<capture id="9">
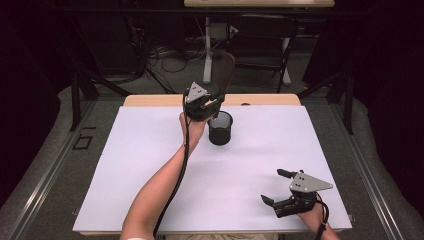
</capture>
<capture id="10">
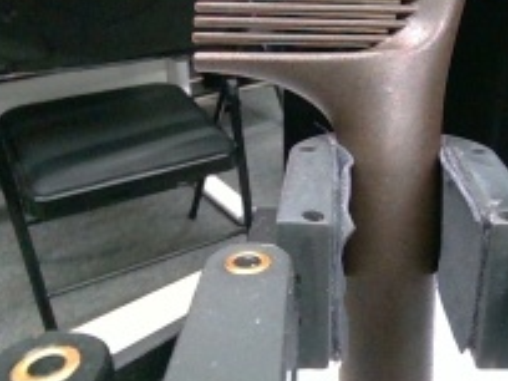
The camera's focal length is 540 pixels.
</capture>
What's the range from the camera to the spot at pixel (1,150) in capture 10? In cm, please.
The depth is 97.1 cm.
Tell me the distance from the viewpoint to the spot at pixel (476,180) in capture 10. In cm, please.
About 8.5 cm.
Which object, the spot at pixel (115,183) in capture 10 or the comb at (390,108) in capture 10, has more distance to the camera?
The spot at pixel (115,183) in capture 10 is the more distant one.
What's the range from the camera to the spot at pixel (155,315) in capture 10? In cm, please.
That's 39.5 cm.
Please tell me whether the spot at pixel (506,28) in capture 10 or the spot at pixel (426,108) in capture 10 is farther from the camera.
The spot at pixel (506,28) in capture 10 lies farther out.
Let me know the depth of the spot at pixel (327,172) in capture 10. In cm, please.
Its depth is about 9.0 cm.
